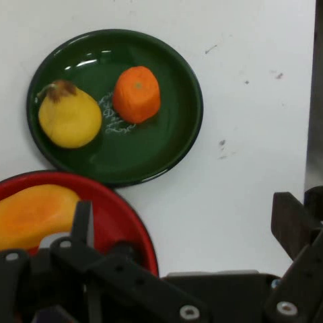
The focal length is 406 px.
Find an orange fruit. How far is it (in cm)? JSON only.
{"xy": [136, 96], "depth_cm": 49.8}
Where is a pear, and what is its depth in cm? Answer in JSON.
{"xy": [69, 117], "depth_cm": 46.1}
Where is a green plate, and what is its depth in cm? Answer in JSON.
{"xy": [176, 134], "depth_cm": 52.2}
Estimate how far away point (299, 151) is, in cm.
52.5
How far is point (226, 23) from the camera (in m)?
0.603
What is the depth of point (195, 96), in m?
0.524
